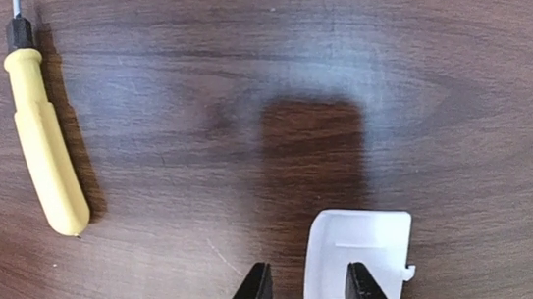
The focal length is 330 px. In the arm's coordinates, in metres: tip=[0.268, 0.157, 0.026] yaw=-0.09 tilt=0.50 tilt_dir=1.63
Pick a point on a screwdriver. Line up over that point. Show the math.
Screwdriver: at (61, 198)
Going straight down, the gripper lands at: (312, 257)
Error right in the image ≈ -0.096 m
Error up in the image ≈ 0.019 m
Image right, in the arm's axes = (cos(yaw), sin(yaw)) = (cos(-0.09), sin(-0.09)) = (0.996, -0.090)
Image up, in the arm's axes = (-sin(yaw), cos(yaw)) = (0.090, 0.996)
Move = error right * image right + error up * image up = -0.096 * (0.996, -0.090) + 0.019 * (0.090, 0.996) = (-0.094, 0.028) m
New position = tip + move = (0.268, 0.157) + (-0.094, 0.028) = (0.174, 0.185) m
Distance to move = sqrt((-0.094)^2 + 0.028^2) = 0.098 m
Already lined up (within 0.02 m)? 0.098 >= 0.02, so no
